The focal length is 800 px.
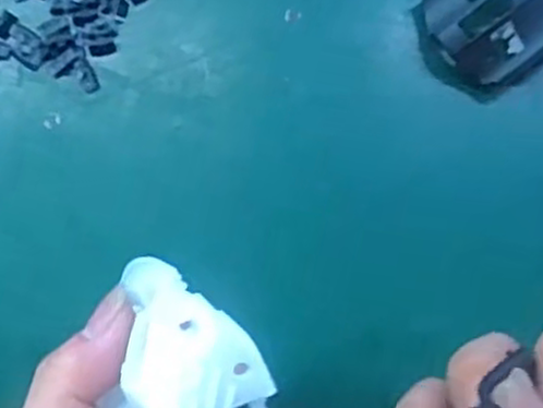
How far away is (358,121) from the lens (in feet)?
1.171

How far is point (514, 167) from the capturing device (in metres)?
0.358

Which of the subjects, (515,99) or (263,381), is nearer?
(263,381)

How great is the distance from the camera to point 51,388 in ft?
0.770

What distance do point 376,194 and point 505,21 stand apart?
91 mm

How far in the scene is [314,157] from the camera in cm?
35.5

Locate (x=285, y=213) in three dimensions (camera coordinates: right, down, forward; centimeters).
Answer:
(0.6, 0.4, 35.3)

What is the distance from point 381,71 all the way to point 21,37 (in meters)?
0.157

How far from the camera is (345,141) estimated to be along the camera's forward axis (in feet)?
1.167

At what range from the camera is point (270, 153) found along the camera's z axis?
1.165 ft

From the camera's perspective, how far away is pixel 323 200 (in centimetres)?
35.3

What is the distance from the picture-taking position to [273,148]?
355 mm

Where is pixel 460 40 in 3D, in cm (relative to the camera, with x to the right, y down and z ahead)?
(8.2, -7.0, 34.7)

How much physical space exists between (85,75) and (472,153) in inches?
6.83

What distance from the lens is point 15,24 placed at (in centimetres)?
35.6

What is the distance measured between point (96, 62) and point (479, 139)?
172mm

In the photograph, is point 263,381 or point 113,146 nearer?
point 263,381

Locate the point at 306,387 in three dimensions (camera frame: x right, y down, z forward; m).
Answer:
(0.015, 0.079, 0.340)

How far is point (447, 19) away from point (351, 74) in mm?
48

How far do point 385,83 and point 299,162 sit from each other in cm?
5.3
